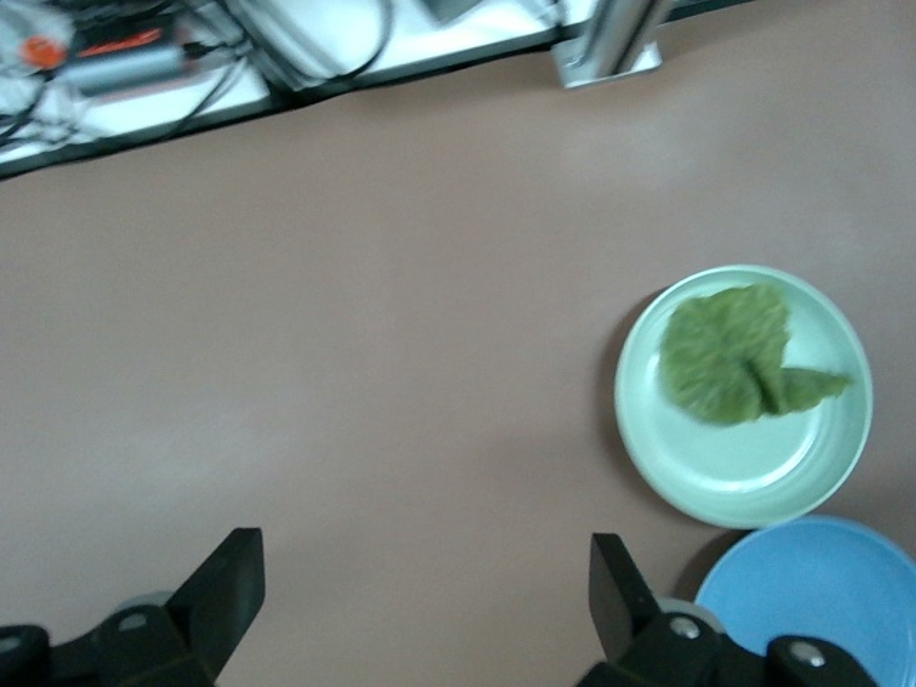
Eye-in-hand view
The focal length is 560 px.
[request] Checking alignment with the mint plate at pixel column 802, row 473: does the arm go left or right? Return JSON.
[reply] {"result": "right"}
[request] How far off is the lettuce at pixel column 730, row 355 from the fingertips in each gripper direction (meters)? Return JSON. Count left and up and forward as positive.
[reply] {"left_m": -0.221, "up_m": 0.034, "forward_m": 0.275}
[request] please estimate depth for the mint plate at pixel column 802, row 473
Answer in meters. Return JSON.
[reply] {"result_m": 0.430}
